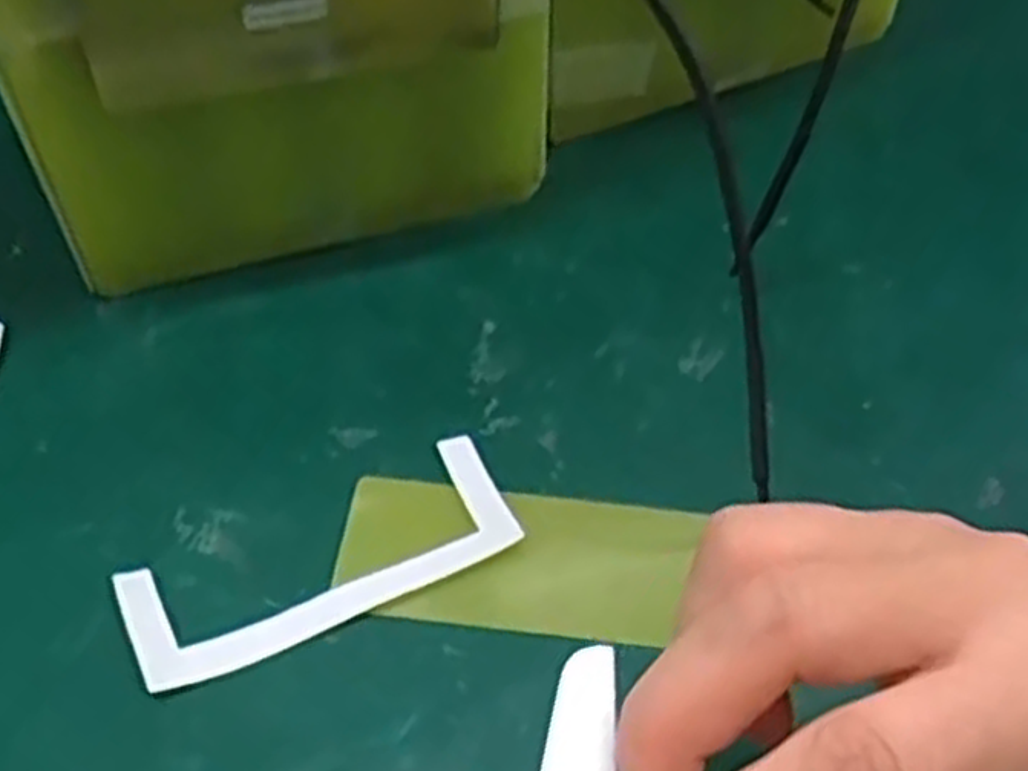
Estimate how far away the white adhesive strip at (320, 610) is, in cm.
29.3
